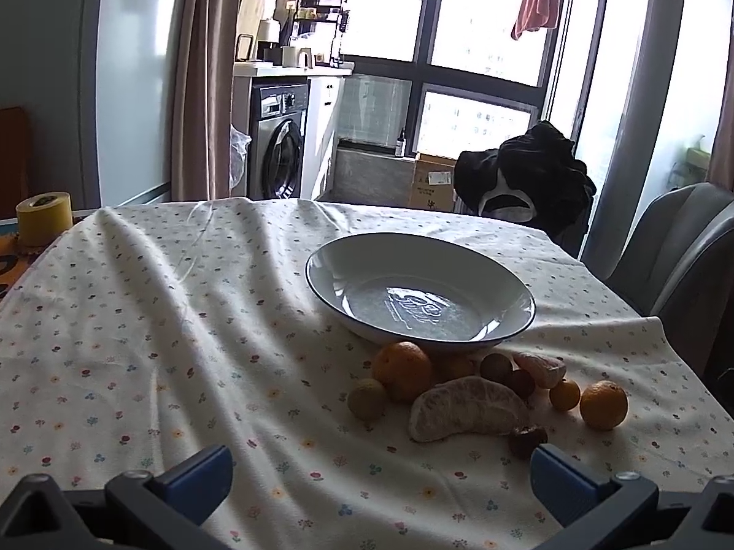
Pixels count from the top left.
Tell me the width of the greenish round fruit at (367, 398) in the real world. [centimetres] Leave out the unit. -> 2.6
Which is farther from the spot the photo was taken from, the white dark-rimmed plate at (328, 265) or the kumquat at (565, 395)? -> white dark-rimmed plate
Please identify which of the yellow tape roll at (43, 217) and the greenish round fruit at (367, 398) is nearest the camera. -> greenish round fruit
Please report the distance between the lens and the peeled pomelo wedge at (466, 409). [centimetres] Leave out the unit. -> 29.8
